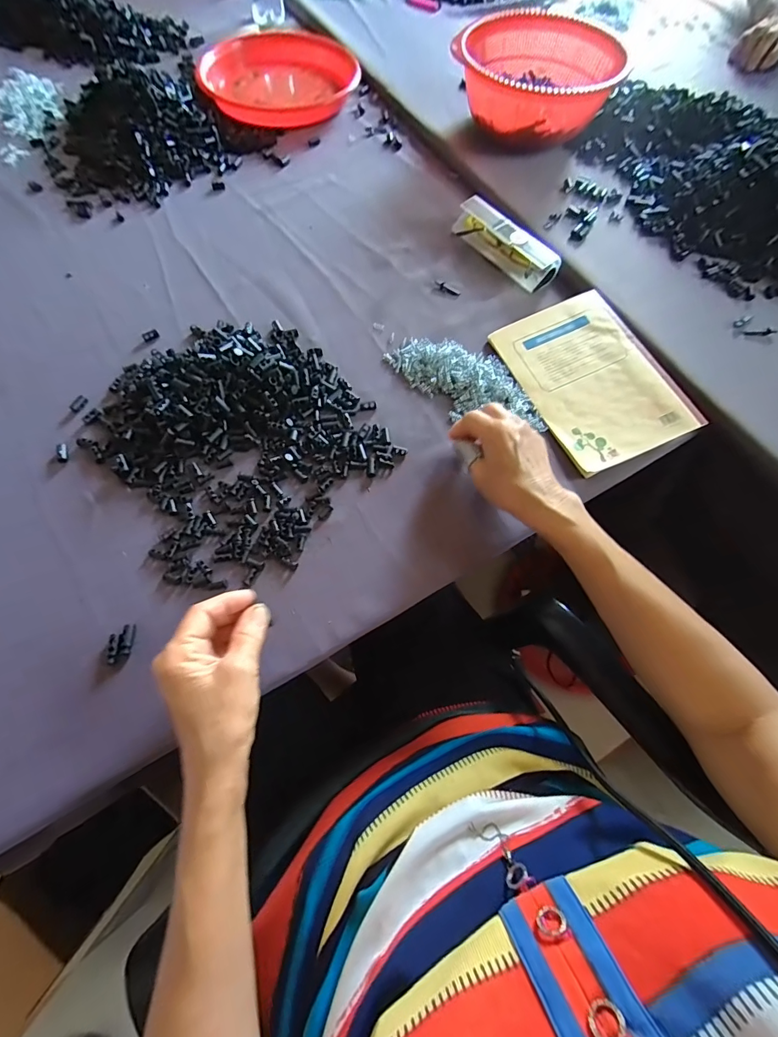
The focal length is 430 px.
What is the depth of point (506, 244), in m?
0.536
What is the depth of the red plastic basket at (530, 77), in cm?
63.8
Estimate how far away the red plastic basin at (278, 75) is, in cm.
69.4
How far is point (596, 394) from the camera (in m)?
0.461
